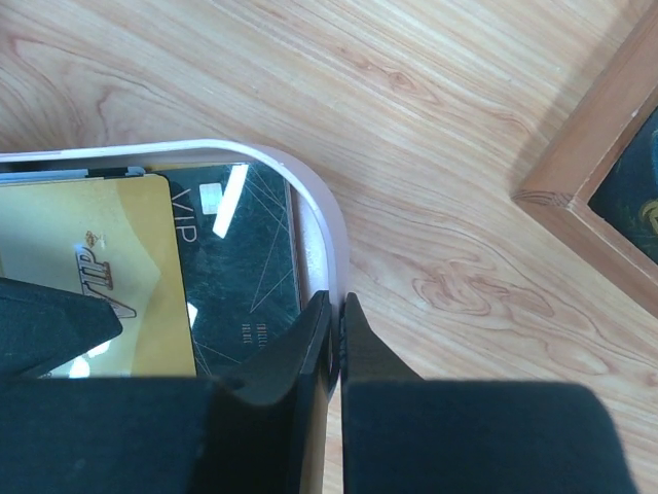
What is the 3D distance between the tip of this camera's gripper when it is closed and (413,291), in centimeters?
8.8

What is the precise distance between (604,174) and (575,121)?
0.158 ft

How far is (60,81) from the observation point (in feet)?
0.65

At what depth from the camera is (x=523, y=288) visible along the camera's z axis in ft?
0.76

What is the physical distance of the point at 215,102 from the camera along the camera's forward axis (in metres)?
0.20

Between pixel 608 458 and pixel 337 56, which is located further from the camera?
pixel 337 56

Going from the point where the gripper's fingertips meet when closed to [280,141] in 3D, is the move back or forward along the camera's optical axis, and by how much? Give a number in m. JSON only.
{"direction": "forward", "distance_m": 0.060}

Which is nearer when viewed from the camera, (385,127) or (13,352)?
(13,352)

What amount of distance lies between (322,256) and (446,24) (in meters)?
0.13

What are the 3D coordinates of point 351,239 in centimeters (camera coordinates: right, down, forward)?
(1.1, -0.4, 22.0)

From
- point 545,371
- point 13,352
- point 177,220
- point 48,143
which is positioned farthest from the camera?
point 545,371

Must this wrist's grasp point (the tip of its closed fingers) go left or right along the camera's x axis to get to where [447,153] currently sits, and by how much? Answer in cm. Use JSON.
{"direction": "right", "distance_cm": 5.7}

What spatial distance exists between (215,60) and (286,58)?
32 millimetres

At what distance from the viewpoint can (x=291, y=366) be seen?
0.08m

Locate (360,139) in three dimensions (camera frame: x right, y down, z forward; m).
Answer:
(0.015, -0.052, 0.213)

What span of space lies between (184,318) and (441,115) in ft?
0.49

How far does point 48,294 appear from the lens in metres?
0.14

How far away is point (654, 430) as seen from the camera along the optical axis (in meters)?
0.26

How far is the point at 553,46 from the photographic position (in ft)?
0.70

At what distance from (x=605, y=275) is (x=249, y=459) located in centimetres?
24.3

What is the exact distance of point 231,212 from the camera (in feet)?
0.53

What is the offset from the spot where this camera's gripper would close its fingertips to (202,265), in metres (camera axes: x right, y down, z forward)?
(-0.049, -0.012, 0.015)

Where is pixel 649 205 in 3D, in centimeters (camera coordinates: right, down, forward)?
(12.4, -1.6, 16.3)

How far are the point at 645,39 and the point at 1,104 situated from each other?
0.29 metres

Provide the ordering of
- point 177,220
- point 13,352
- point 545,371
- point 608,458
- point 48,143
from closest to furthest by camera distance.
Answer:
point 608,458
point 13,352
point 177,220
point 48,143
point 545,371

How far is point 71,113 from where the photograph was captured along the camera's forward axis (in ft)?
0.66

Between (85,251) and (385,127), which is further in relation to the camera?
(385,127)
